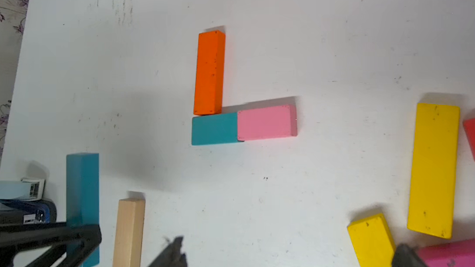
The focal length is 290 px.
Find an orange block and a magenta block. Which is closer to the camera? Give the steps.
Orange block: pixel (210, 41), depth ≈ 32.9 cm
Magenta block: pixel (457, 260), depth ≈ 19.4 cm
Comparison: 19.4 < 32.9
Closer: magenta block
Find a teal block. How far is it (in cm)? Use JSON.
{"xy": [213, 128], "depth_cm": 30.6}
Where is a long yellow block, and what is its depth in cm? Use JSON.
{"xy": [437, 119], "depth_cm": 22.4}
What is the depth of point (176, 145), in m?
0.34
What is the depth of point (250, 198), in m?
0.29
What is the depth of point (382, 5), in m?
0.27
